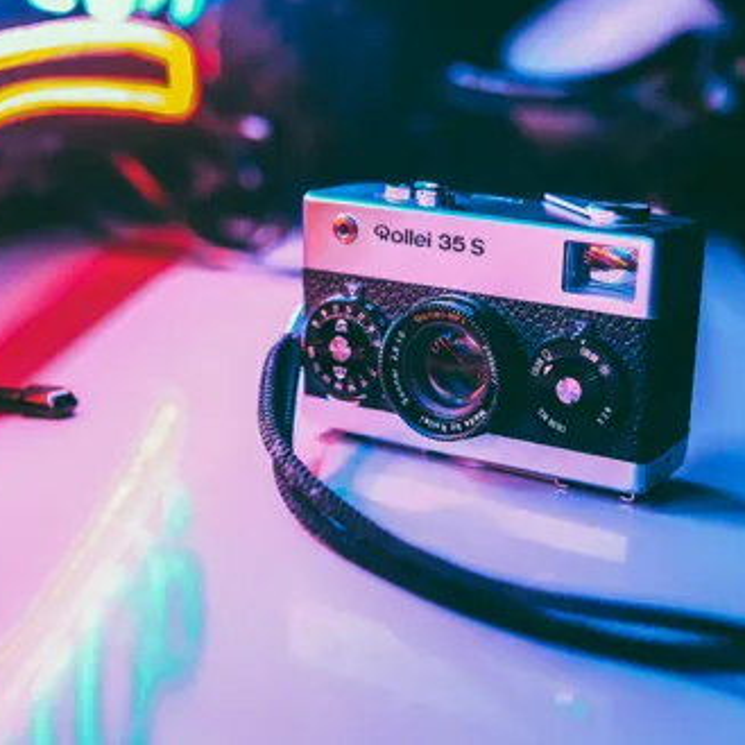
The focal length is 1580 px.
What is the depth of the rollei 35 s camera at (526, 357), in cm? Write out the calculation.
Edges: (298, 336), (698, 336)
Actual span ≈ 9.3 cm
Apparent span = 698 − 298 = 400 px
Depth = focal length × actual span ÷ apparent span = 1580 × 9.3 ÷ 400 = 36.7 cm
